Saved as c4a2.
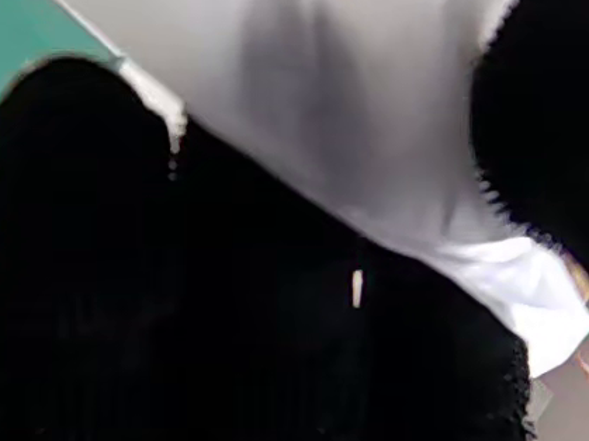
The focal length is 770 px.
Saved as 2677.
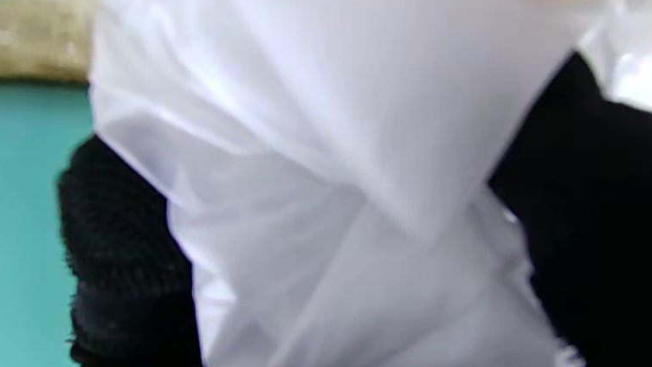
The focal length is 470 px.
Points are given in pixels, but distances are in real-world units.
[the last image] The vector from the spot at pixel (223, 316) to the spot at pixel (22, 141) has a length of 5.8 inches.
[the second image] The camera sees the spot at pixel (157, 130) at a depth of 3.5 inches.
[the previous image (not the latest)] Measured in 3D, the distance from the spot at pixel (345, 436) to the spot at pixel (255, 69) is 1.8 inches.
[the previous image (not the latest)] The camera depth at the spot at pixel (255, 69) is 3.6 inches.
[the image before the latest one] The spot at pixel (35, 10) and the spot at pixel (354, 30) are 9.9 inches apart.
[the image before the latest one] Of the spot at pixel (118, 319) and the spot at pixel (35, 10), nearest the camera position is the spot at pixel (118, 319).
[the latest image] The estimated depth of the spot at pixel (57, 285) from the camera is 7.3 inches.
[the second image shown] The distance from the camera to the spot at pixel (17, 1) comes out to 5.1 inches.
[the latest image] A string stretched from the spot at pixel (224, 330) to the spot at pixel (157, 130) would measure 1.5 inches.
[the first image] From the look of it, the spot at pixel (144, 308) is 3.3 inches from the camera.
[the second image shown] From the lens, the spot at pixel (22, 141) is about 7.5 inches away.
